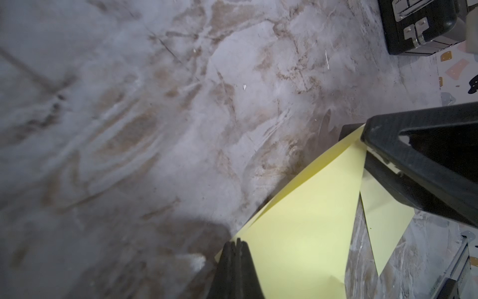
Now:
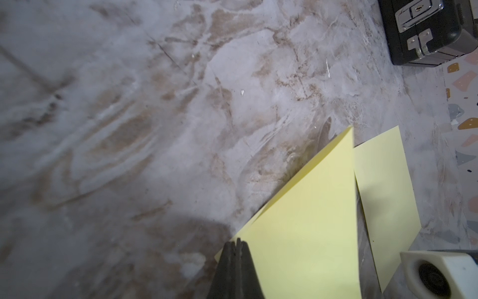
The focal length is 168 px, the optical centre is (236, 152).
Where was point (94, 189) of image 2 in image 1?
[103, 190]
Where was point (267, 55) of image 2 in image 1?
[268, 48]
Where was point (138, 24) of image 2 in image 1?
[138, 18]
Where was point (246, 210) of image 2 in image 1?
[251, 204]
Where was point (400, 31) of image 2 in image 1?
[397, 19]
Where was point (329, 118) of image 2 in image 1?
[329, 110]
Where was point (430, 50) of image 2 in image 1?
[426, 39]
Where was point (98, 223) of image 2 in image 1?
[109, 223]
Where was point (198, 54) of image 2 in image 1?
[199, 48]
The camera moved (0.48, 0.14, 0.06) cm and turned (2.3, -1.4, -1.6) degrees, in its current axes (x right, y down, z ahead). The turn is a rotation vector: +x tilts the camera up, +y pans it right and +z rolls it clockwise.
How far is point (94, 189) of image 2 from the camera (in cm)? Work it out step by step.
Match in image 1: (103, 190)
Lens distortion: small
Without the rotation = (103, 190) rotated by (-2.3, 1.4, 1.6) degrees = (107, 193)
Parallax in x = 107 - 94 = 13 px
Pixels from centre = 107 - 236 = -129 px
Depth = (focal length * move right - pixels from centre * move ahead) / parallax = (168 * 0.48 - (-129) * 0.06) / 13 = (80.64 - (-7.74)) / 13 = 88.38 / 13 = 6.8 cm
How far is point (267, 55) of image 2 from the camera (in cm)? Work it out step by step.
Match in image 1: (268, 48)
Lens distortion: small, but non-square pixels can throw off triangulation
Depth by eye: about 11.3 cm
